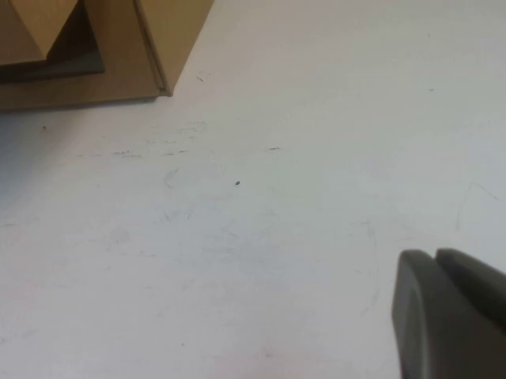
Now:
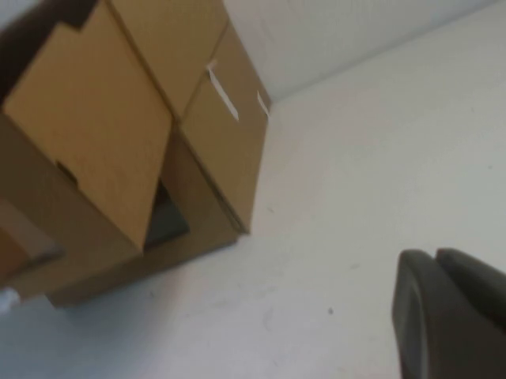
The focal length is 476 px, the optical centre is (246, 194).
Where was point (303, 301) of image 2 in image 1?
[211, 172]
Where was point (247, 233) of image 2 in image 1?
[169, 94]
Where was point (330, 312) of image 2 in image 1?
[237, 188]
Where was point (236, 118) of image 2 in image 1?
out of view
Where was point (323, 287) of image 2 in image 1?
[236, 164]
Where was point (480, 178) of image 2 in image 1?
[417, 100]
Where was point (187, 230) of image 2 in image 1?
[102, 70]
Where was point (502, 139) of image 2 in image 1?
[449, 70]
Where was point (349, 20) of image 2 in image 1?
out of view
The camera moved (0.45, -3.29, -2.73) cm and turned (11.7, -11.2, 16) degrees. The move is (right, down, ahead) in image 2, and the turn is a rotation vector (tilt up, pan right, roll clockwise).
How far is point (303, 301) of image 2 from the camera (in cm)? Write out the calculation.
Same point in image 1: (211, 172)
Lens distortion: small
Without the rotation = (211, 172) rotated by (-11.7, 11.2, -16) degrees = (313, 267)
Parallax in y = 267 − 301 = -34 px
Pixels from centre = 267 − 194 = 73 px
Depth = (focal length × move down − pixels from centre × move ahead) / parallax = (476 × (-3.29) − 73 × (-2.73)) / (-34) = (-1566.04 − (-199.29)) / (-34) = -1366.75 / (-34) = 40.2 cm
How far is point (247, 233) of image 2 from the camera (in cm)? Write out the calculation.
Same point in image 1: (169, 94)
Lens distortion: small
Without the rotation = (169, 94) rotated by (-11.7, 11.2, -16) degrees = (252, 204)
Parallax in y = 204 − 233 = -29 px
Pixels from centre = 204 − 194 = 10 px
Depth = (focal length × move down − pixels from centre × move ahead) / parallax = (476 × (-3.29) − 10 × (-2.73)) / (-29) = (-1566.04 − (-27.3)) / (-29) = -1538.74 / (-29) = 53.1 cm
